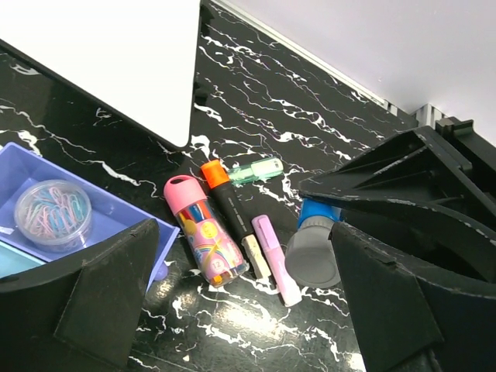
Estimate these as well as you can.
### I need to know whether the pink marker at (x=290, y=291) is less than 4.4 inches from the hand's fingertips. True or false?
false

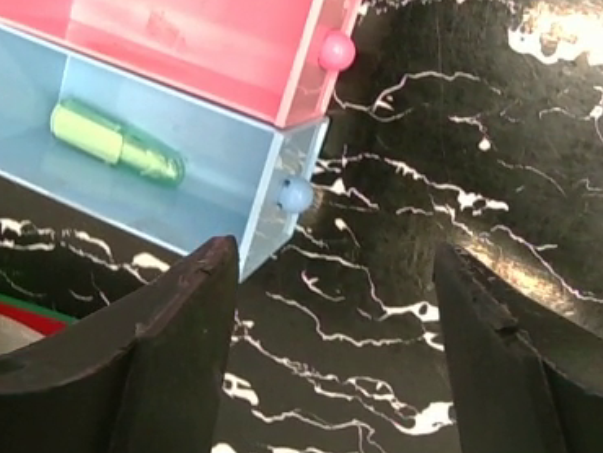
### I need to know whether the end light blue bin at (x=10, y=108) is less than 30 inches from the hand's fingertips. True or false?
true

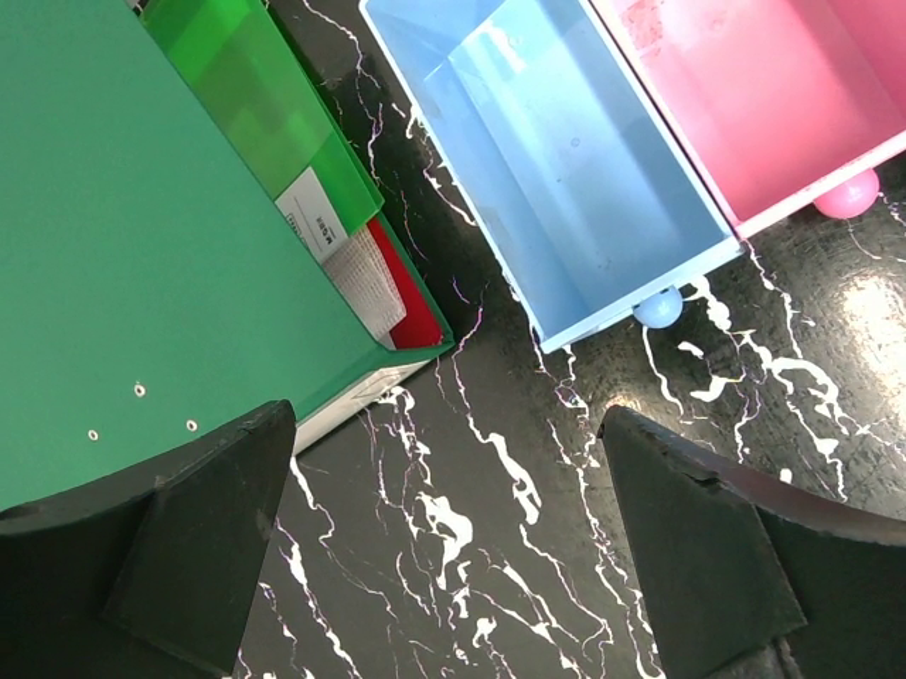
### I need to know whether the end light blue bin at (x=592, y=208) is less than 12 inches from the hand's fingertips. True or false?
true

